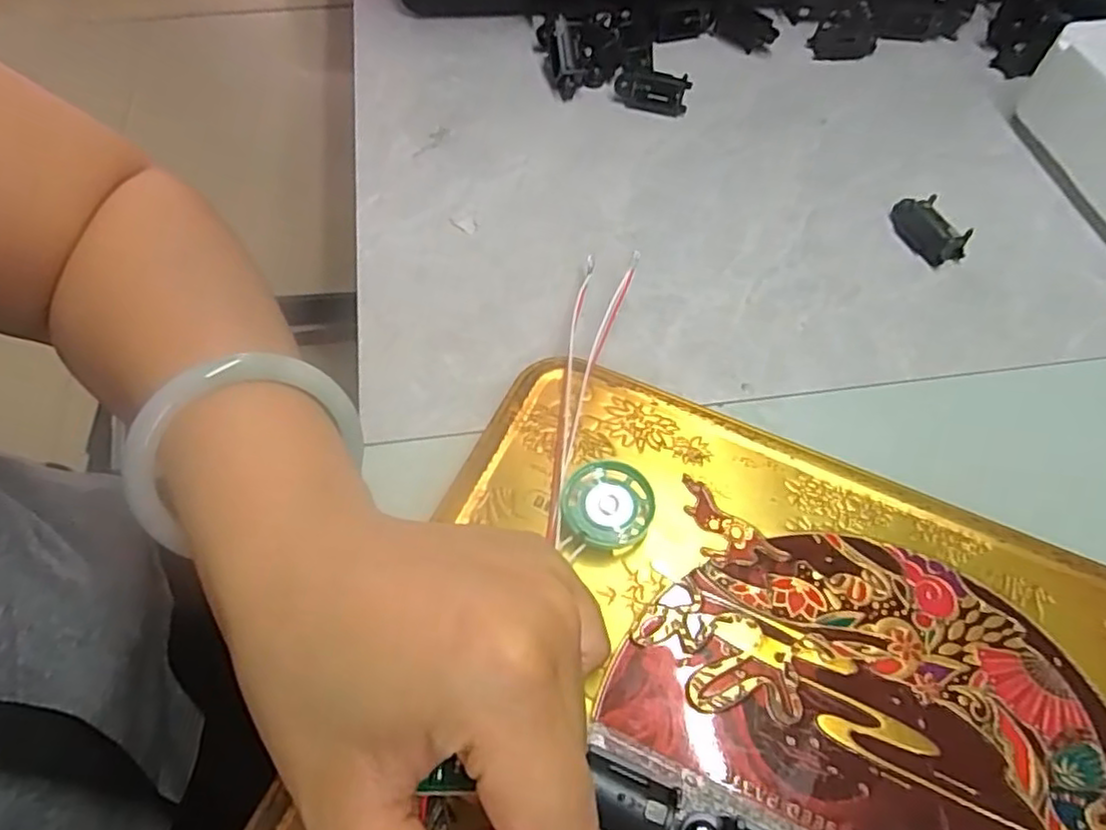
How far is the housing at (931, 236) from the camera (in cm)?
29.5
